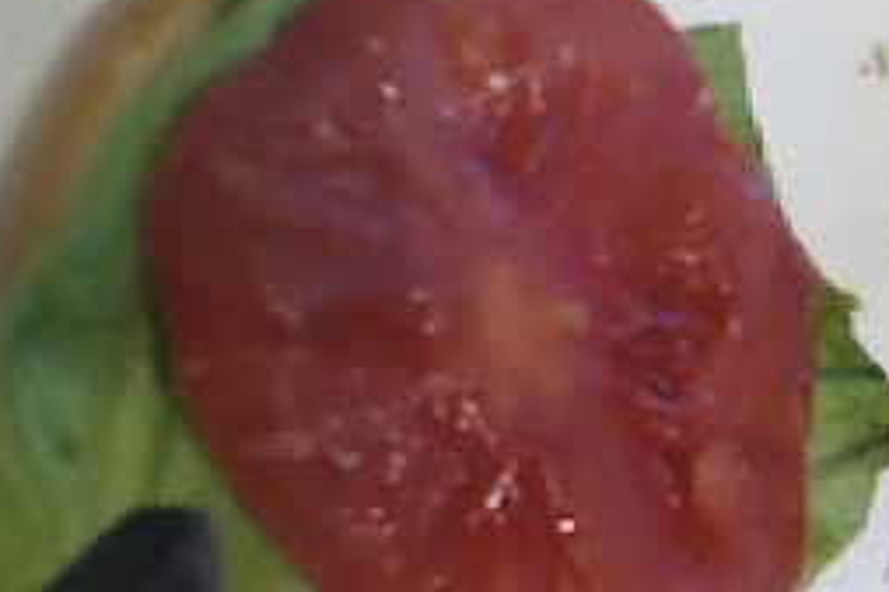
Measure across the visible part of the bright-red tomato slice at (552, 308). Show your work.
Real size ≈ 6.3 cm
Endpoints: (281, 542), (740, 148)
Apparent size = √((740 − 281)² + (542 − 148)²) = 605 px
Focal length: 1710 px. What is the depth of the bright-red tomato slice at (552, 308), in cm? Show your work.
Distance from the camera = focal length × real size ÷ apparent size = 1710 × 6.3 ÷ 605 = 17.8 cm
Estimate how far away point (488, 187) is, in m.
0.162
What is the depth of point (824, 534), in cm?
19.3
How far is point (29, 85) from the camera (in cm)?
16.3
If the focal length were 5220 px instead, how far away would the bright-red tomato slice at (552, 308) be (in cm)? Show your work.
Distance from the camera = focal length × real size ÷ apparent size = 5220 × 6.3 ÷ 605 = 54.4 cm
